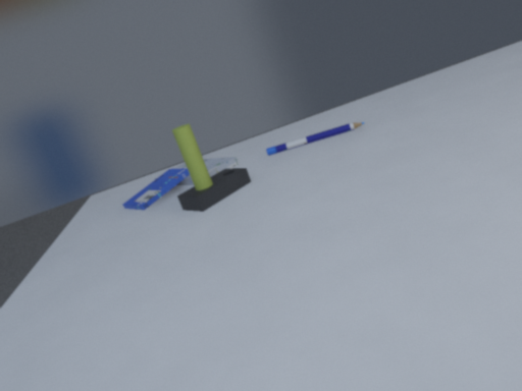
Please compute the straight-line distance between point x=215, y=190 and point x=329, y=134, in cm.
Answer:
17.0
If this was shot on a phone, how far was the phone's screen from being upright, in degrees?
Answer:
18
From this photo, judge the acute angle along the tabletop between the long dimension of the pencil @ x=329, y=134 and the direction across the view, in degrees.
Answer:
6
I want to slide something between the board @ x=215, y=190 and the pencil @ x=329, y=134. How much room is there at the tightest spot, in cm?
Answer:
7.3
